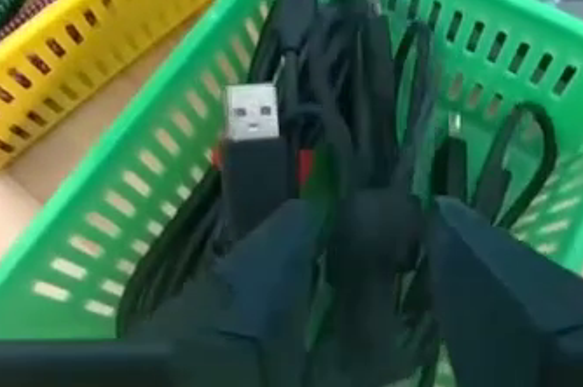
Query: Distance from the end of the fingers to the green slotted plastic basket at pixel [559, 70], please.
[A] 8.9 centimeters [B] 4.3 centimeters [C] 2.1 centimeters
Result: A
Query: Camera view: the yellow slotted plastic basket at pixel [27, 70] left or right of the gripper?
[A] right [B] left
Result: B
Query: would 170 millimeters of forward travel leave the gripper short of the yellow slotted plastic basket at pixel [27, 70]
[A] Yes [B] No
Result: B
